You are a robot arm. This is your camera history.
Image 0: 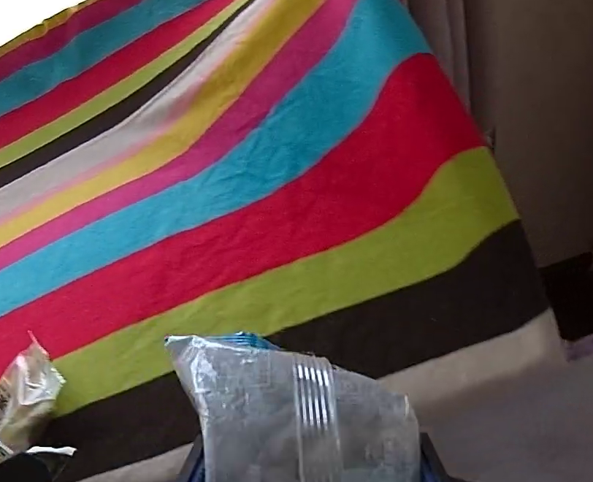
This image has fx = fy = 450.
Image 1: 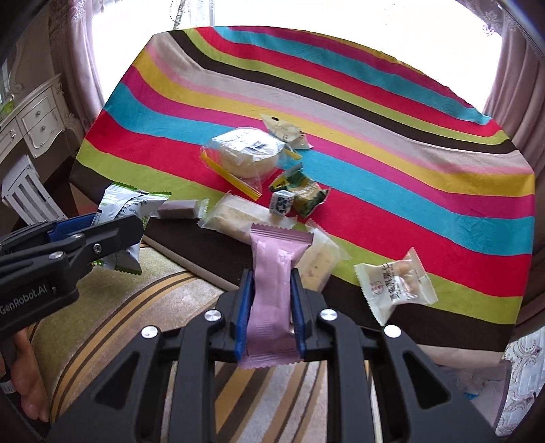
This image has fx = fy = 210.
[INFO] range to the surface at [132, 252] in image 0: 295 mm
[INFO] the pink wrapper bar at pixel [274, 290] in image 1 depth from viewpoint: 98 mm
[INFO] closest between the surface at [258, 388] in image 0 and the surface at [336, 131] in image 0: The surface at [258, 388] in image 0
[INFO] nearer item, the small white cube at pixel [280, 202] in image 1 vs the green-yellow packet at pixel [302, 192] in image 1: The small white cube
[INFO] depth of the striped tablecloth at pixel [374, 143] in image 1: 327 mm
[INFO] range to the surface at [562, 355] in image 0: 175 mm
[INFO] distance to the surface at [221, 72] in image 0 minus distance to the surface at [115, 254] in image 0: 70 mm
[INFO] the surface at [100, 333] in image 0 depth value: 246 mm
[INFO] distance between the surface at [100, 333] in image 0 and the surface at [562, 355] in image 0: 249 mm
